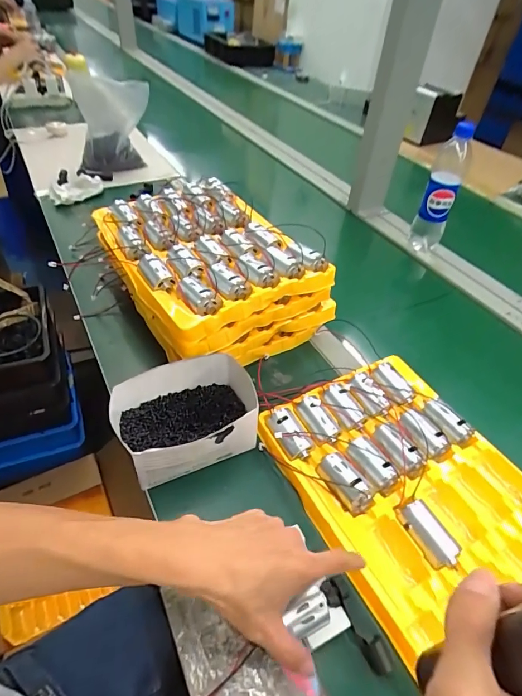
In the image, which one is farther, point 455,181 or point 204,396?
point 455,181

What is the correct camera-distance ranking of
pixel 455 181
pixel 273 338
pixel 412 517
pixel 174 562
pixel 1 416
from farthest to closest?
pixel 1 416
pixel 455 181
pixel 273 338
pixel 412 517
pixel 174 562

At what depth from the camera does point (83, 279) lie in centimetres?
70.3

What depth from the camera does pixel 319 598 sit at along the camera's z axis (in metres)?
0.34

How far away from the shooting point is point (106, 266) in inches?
26.42

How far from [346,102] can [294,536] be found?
69.50 inches

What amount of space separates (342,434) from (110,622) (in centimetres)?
36.8

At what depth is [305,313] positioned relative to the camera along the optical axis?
573 millimetres

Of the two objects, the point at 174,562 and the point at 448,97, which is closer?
the point at 174,562

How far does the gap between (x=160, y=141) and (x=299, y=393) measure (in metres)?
1.20

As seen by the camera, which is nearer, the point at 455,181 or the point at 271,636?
the point at 271,636

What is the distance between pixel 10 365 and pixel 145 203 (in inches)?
17.25

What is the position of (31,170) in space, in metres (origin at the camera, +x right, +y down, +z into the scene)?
(-0.543, -0.420, 0.949)

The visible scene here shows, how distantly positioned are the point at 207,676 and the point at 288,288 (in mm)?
399

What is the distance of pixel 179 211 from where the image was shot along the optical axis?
65.2 cm

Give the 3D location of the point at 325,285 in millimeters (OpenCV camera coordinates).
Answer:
(88, -85, 543)

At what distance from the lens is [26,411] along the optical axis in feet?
2.90

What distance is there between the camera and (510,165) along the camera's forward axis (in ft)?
4.60

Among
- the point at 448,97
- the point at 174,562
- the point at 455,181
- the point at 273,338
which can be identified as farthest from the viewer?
the point at 448,97

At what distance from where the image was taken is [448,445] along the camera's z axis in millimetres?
481

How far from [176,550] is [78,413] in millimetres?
866

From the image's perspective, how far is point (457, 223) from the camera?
3.633 ft

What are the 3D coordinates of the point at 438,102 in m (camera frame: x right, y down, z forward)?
(0.541, -0.750, 1.227)
